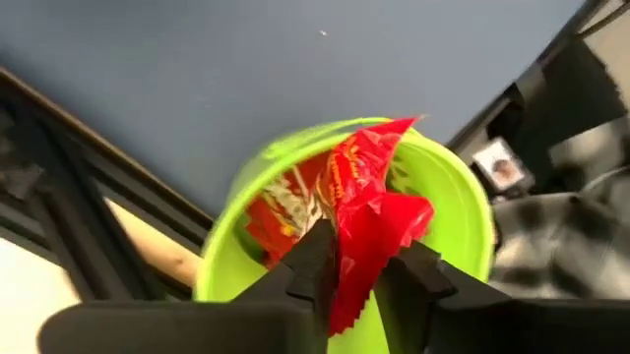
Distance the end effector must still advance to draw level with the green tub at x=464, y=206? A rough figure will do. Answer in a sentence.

The fingertips would draw level with the green tub at x=464, y=206 after a forward move of 6 centimetres.

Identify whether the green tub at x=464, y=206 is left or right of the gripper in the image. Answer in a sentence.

With the gripper as reference, the green tub at x=464, y=206 sits to the right.

